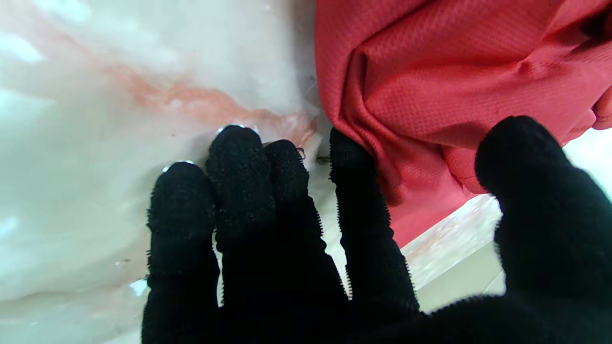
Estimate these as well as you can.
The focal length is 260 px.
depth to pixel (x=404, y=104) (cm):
10.5
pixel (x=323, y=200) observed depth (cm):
15.3
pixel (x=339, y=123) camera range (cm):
10.7
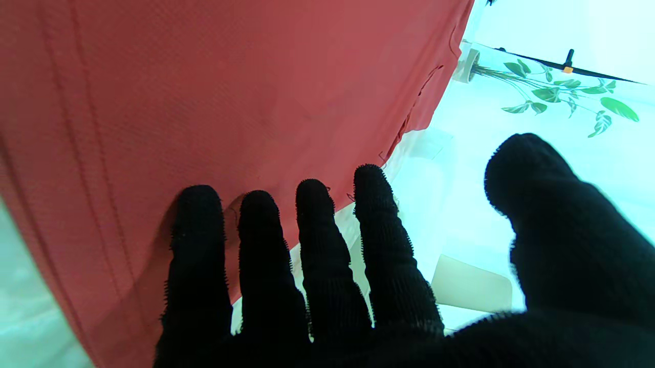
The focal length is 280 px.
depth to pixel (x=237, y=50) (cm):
11.2
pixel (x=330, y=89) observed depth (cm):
19.1
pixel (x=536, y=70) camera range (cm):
92.5
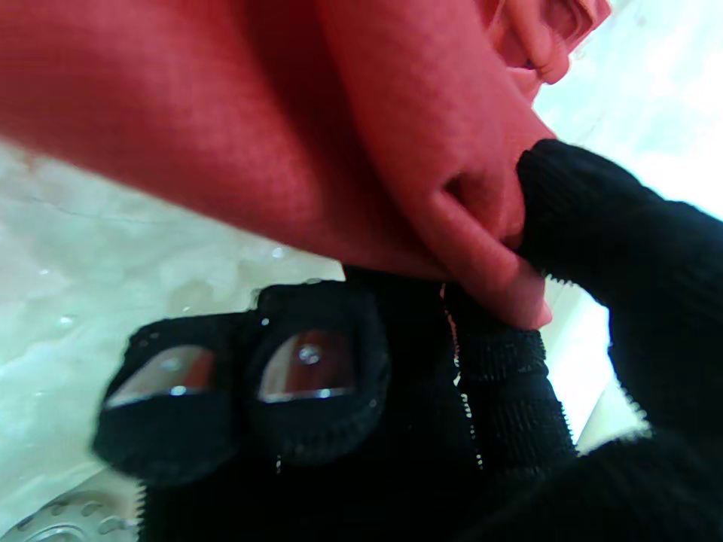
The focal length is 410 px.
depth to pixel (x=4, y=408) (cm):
16.3
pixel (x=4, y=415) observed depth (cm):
16.5
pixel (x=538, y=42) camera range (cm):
23.2
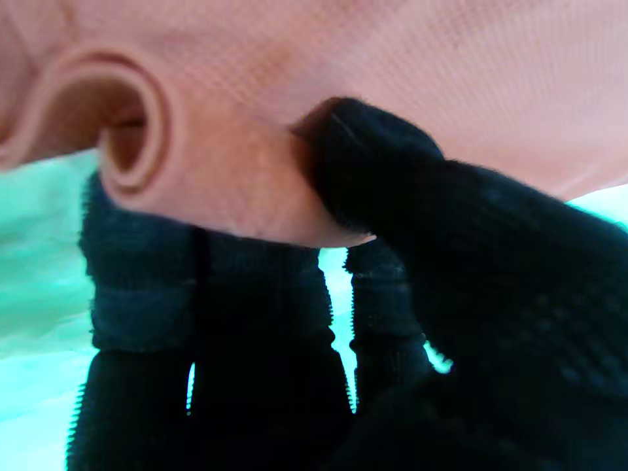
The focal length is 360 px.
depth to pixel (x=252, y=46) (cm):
6.5
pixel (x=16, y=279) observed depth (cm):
9.1
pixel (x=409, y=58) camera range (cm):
8.2
